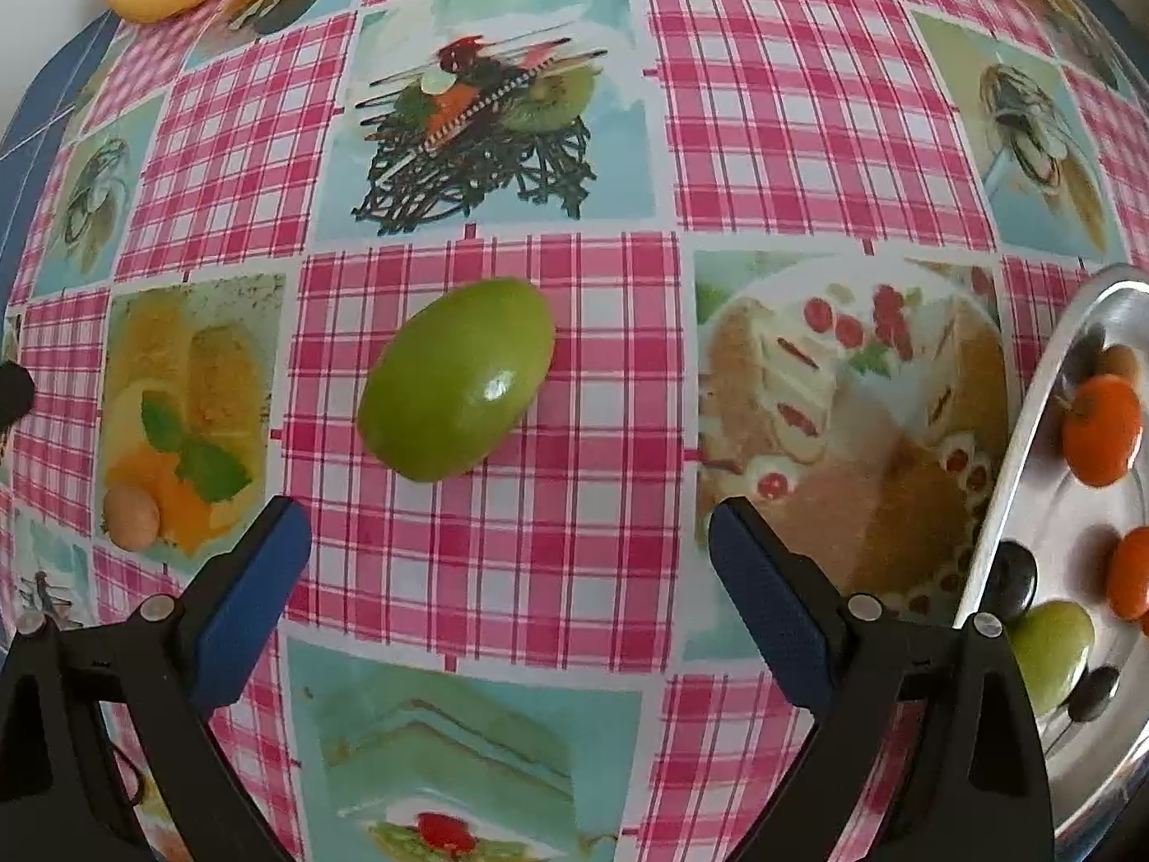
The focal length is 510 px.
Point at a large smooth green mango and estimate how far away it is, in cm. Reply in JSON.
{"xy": [458, 380], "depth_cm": 11.0}
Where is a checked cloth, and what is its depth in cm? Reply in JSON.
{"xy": [797, 109], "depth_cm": 13.3}
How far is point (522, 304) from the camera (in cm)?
11.8
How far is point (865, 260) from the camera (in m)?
0.120
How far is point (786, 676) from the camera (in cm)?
6.5
